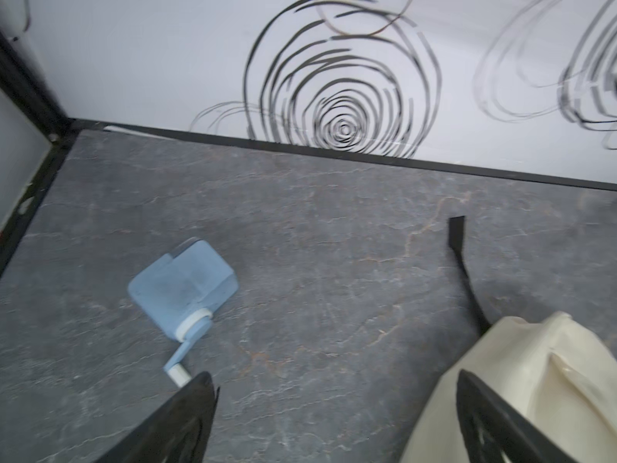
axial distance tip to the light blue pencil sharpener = 5.4 inches.
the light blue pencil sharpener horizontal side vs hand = Left.
